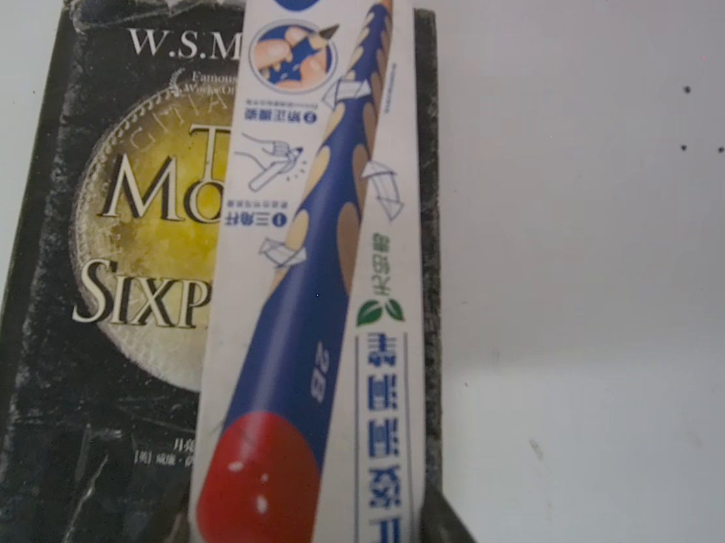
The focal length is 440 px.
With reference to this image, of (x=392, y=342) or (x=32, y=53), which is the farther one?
(x=32, y=53)

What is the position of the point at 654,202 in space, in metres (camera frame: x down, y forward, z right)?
(-0.027, 0.199, 0.117)

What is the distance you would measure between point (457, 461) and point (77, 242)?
0.511 feet

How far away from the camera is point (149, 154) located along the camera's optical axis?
0.15 metres

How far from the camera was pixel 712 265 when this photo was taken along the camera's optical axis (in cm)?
19.7

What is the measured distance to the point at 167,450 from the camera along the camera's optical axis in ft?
0.45

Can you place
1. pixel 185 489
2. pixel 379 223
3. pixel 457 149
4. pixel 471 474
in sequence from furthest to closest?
pixel 457 149
pixel 471 474
pixel 379 223
pixel 185 489

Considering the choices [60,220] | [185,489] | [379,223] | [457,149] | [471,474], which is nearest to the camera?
[185,489]

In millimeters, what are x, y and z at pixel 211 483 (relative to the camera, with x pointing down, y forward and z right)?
(37, 80, -28)

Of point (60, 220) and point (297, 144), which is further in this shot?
point (60, 220)

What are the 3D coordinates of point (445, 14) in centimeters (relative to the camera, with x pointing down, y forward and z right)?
(-10.8, 20.2, 3.6)

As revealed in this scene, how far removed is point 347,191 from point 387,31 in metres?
0.05

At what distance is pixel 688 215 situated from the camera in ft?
0.66

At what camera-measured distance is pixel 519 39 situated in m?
0.20

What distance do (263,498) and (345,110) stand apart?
86mm

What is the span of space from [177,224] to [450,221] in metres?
0.11

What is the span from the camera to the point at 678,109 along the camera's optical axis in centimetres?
20.9

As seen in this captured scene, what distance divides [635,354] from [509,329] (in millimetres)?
48

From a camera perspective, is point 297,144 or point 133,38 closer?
point 297,144

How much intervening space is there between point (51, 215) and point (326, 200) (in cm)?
11.4

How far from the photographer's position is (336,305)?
0.10 metres

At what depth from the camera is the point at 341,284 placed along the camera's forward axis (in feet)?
0.32

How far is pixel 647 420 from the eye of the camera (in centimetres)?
18.1
